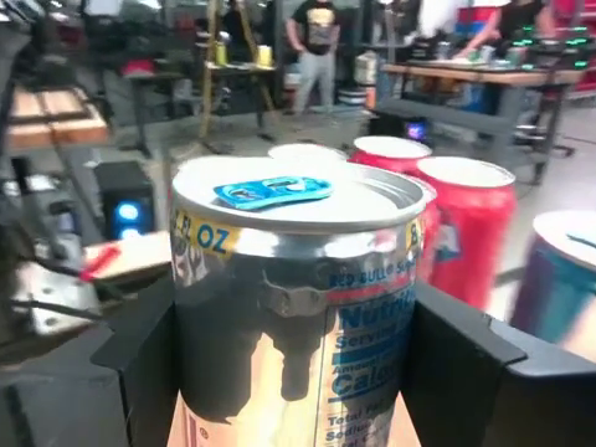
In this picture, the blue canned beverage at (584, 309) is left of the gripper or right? right
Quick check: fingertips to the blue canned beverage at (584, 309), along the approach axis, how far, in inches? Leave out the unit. 0.9
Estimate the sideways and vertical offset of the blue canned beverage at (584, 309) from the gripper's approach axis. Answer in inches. right 4.1 and down 0.9
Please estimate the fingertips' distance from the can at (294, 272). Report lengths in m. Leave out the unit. 0.046
